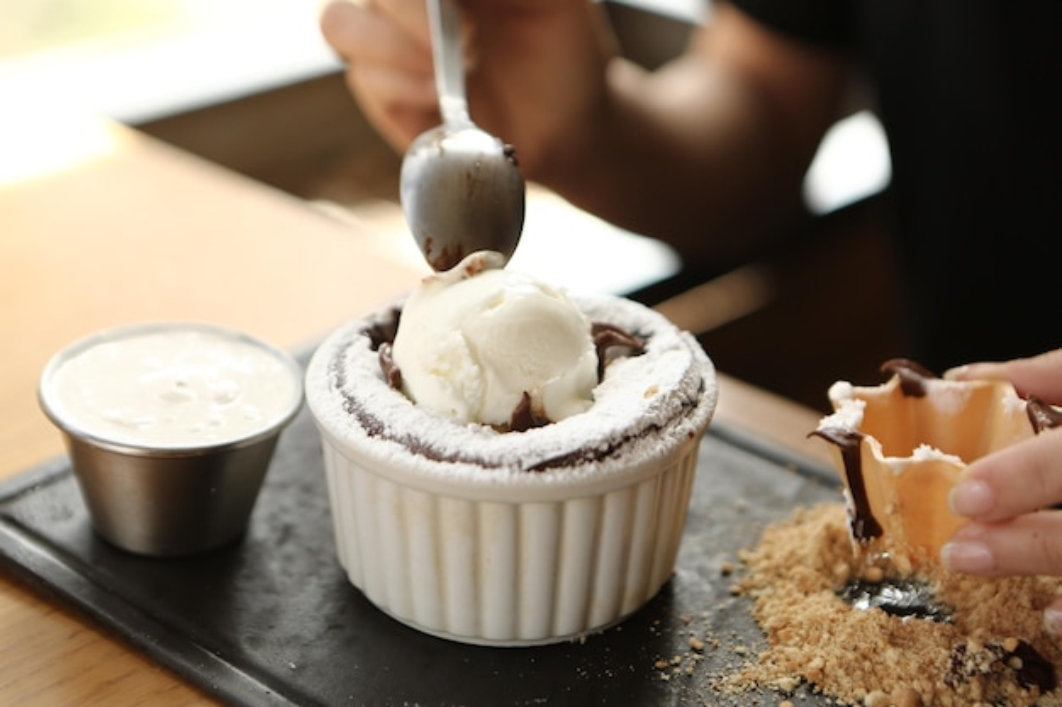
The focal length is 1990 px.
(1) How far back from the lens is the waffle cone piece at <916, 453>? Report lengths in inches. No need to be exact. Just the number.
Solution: 18
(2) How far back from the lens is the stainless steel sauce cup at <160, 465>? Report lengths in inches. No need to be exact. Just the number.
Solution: 18
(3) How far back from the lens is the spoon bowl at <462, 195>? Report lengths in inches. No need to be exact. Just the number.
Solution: 20
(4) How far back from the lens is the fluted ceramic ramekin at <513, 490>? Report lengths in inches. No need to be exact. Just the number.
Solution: 17
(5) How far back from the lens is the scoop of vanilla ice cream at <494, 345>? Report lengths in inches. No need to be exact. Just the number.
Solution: 18
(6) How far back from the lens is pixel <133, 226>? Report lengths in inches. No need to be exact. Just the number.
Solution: 26
